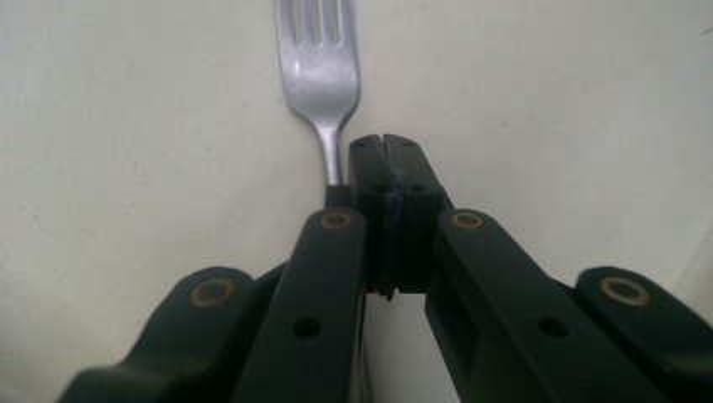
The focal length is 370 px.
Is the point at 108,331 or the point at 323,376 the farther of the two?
the point at 108,331

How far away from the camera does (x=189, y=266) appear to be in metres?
0.103

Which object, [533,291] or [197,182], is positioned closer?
[533,291]

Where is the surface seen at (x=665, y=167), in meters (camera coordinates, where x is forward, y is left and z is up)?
(0.126, -0.109, 0.012)

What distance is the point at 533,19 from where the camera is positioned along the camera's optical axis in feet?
0.389

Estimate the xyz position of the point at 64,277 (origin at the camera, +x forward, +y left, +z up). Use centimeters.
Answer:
(9.8, 7.9, -2.1)

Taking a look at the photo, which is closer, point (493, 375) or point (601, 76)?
point (493, 375)

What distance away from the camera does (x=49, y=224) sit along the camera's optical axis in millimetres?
98

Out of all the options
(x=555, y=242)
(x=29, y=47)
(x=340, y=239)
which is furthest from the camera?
(x=555, y=242)

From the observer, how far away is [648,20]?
12.5 cm

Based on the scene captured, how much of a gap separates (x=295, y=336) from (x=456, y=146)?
0.083m

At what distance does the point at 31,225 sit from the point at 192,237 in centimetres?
4.2

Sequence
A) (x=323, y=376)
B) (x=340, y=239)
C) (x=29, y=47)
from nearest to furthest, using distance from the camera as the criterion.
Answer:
(x=323, y=376)
(x=340, y=239)
(x=29, y=47)

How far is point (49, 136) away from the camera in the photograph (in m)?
0.098

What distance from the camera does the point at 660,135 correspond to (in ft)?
0.413

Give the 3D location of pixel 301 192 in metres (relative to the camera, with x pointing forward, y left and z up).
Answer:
(0.108, 0.016, 0.003)

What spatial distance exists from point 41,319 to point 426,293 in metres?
0.103

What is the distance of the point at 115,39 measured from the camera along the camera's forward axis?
0.099m

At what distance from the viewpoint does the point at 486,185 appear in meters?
0.116

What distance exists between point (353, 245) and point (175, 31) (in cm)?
8.2

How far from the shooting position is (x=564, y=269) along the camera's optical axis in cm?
12.1

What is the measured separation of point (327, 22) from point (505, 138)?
0.218 feet

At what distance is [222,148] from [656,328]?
10.3 cm
